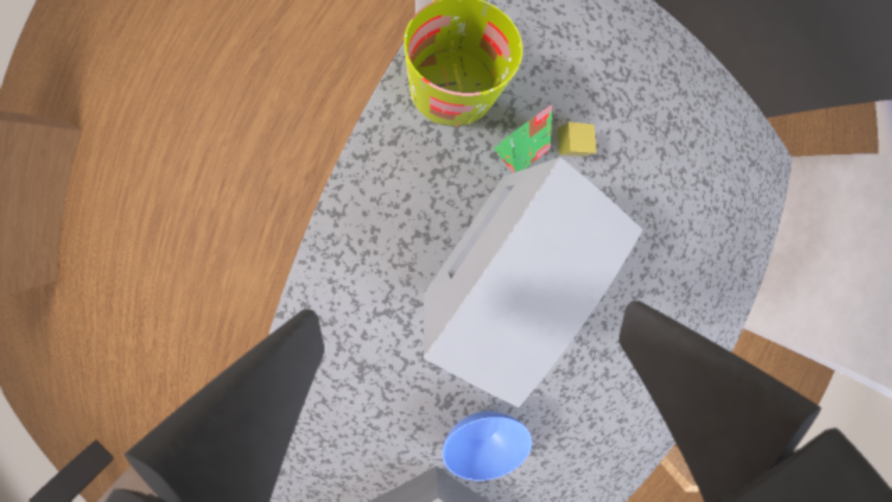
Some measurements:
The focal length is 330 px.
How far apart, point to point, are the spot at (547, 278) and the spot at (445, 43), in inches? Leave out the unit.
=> 8.9
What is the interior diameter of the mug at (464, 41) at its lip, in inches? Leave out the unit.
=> 3.1
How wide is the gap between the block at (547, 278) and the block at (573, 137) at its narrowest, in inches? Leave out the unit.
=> 2.0
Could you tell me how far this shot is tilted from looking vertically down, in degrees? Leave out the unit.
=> 9
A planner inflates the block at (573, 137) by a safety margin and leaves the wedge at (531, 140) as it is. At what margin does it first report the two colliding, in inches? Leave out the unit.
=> 0.3
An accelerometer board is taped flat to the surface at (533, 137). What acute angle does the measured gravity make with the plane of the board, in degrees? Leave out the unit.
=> 29
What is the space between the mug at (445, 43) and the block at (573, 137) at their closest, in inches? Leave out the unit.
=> 2.6
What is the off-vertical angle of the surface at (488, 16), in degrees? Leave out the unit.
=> 0
